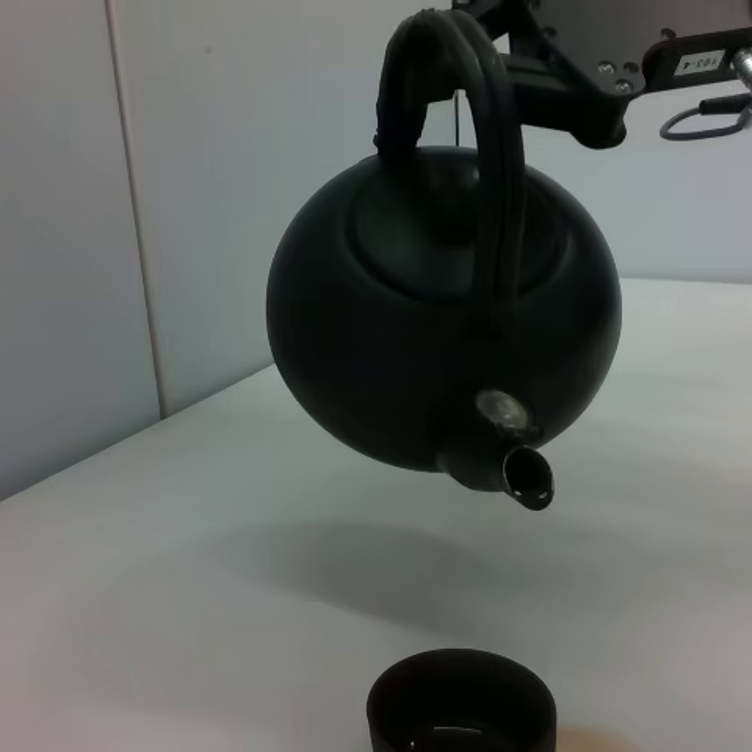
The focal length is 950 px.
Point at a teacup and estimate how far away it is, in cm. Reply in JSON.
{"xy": [459, 708], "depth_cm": 28.5}
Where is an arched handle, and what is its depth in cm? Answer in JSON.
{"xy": [498, 141], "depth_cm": 24.5}
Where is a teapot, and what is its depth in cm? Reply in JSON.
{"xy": [439, 337], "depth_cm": 27.7}
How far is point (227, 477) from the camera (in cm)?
49.0
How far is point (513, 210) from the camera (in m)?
0.252
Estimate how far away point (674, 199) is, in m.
0.765
